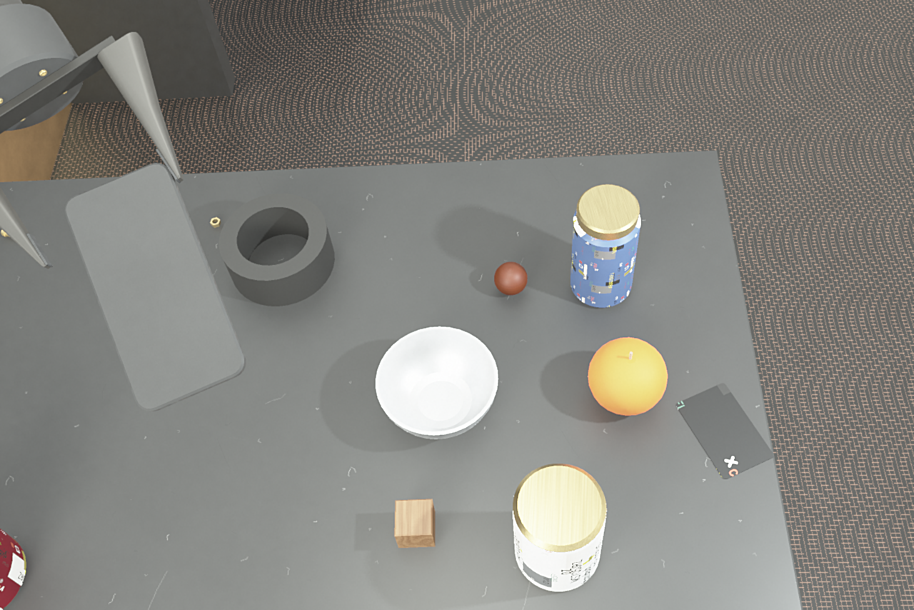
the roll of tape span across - 11 centimetres
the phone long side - 15 centimetres
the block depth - 86 centimetres
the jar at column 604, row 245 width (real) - 6 centimetres
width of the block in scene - 3 centimetres
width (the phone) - 7 centimetres
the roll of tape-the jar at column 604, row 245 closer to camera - the jar
